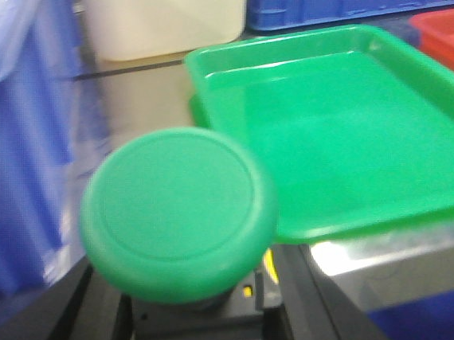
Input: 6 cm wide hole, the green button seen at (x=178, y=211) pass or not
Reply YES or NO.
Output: YES
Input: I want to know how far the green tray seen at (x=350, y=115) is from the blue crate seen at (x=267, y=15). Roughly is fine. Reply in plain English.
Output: Best guess: 25 cm.
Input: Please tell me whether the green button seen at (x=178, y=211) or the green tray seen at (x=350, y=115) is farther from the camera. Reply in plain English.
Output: The green tray.
